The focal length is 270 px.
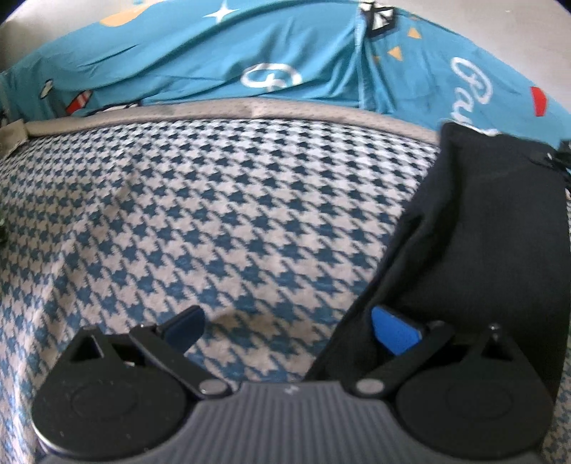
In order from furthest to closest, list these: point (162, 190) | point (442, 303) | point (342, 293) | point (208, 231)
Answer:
point (162, 190), point (208, 231), point (342, 293), point (442, 303)

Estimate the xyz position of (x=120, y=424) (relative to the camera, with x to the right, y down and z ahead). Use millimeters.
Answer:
(-37, 39, 39)

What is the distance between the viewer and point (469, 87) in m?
0.267

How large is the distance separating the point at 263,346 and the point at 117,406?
0.351 feet

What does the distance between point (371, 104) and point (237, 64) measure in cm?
17.8

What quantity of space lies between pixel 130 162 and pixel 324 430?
10.89 inches

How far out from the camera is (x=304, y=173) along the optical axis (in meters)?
0.232

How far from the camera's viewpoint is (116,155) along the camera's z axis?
23.6cm

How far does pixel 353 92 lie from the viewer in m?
0.293

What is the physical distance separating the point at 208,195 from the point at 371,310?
155 millimetres

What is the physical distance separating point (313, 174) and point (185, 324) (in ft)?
0.562

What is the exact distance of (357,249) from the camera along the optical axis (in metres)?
0.189

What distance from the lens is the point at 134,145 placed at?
0.802 ft

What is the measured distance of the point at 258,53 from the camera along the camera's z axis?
0.875 ft

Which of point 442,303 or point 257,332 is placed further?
point 257,332

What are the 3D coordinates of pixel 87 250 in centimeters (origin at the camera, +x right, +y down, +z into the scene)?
(-16.0, 0.4, 16.5)

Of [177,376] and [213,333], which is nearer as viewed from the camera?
[177,376]

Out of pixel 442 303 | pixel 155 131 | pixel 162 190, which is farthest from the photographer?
pixel 155 131

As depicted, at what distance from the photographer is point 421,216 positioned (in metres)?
0.148

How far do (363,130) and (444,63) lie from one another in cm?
16.7

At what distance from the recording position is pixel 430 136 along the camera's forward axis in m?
0.300

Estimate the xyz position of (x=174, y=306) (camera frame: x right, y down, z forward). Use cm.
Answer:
(-7.4, 3.8, 15.4)
